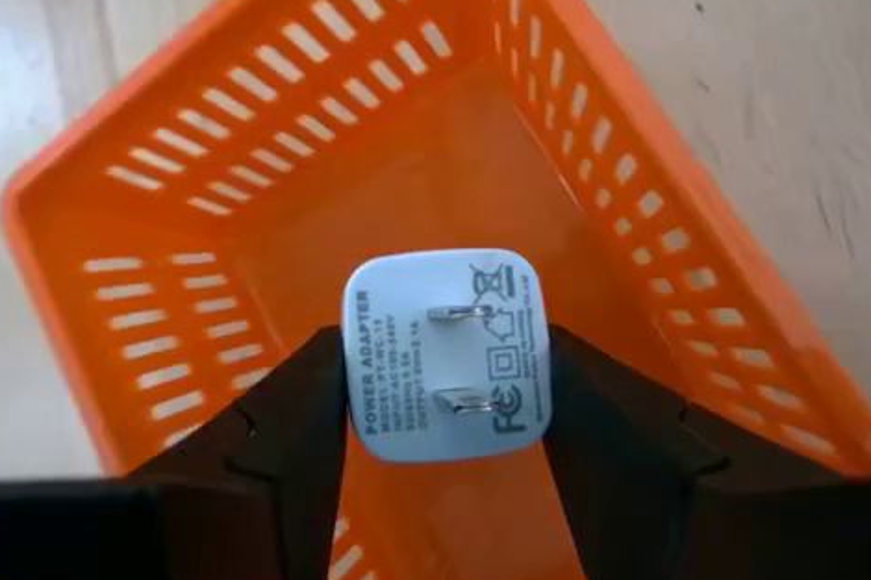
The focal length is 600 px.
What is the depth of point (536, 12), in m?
0.094
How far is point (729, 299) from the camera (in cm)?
8.6
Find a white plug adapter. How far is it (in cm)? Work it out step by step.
Pixel: (447, 362)
Edges: (437, 251), (457, 458)
Size in the image = sqrt((457 - 437)^2 + (458 - 251)^2) = 208 px
Actual size: about 3.2 cm
Distance from the camera = focal length * actual size / size in the image = 600 * 3.2 / 208 = 9.2 cm
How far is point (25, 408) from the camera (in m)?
0.198
